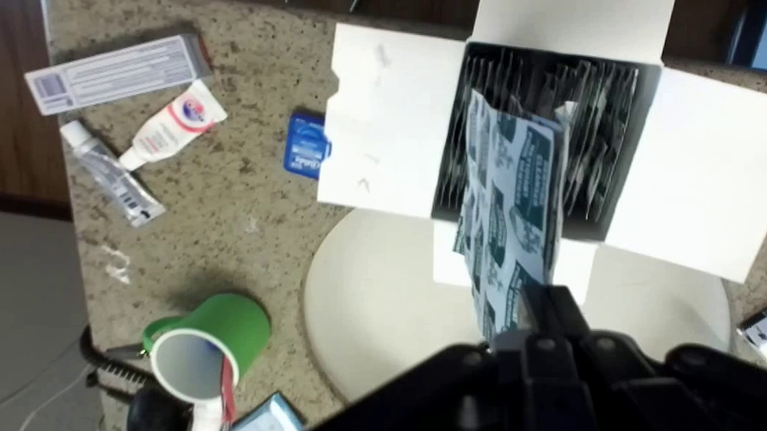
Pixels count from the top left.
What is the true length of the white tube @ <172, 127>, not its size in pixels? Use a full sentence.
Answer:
Based on the photo, the length of the white tube @ <172, 127> is estimated at 10.2 cm.
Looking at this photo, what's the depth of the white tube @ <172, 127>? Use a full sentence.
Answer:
The white tube @ <172, 127> lies at roughly 44.9 cm from the camera.
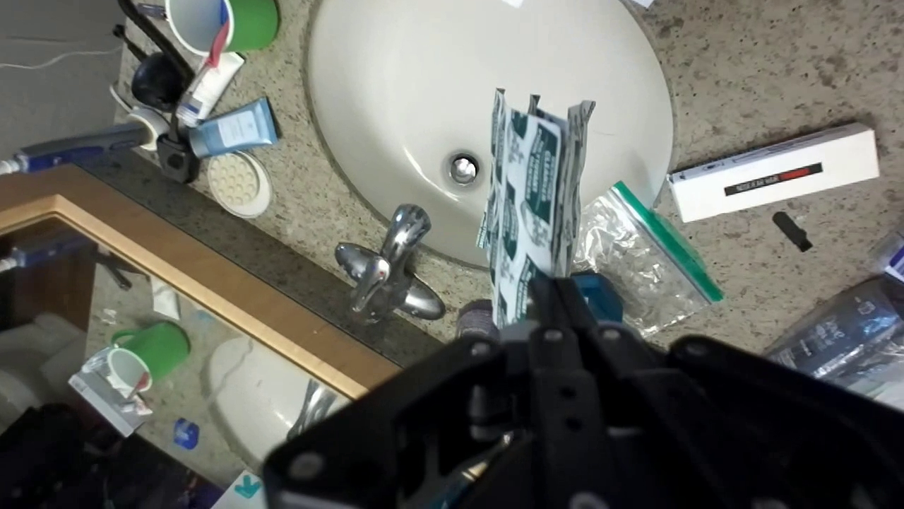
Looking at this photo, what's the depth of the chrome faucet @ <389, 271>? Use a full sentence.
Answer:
The chrome faucet @ <389, 271> lies at roughly 53.8 cm from the camera.
